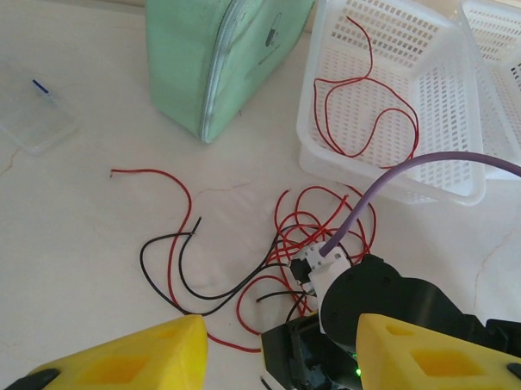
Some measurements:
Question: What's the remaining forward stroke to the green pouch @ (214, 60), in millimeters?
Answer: 265 millimeters.

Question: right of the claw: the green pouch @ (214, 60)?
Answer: No.

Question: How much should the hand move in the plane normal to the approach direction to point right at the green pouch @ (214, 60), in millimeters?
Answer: Left 59 millimeters, up 58 millimeters.

